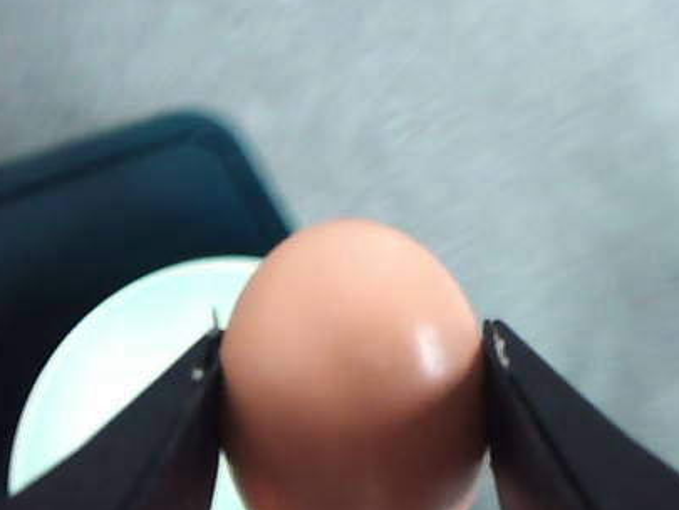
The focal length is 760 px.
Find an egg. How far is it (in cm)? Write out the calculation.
Pixel: (351, 358)
Opposite edges: (224, 399), (483, 392)
Span in the image = √((483 - 224)² + (399 - 392)²) = 259 px
True span ≈ 3.8 cm
Distance = focal length · true span / span in the image = 760 · 3.8 / 259 = 11.2 cm
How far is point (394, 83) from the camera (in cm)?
43.6
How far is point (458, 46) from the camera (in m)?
0.47
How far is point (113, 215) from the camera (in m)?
0.33
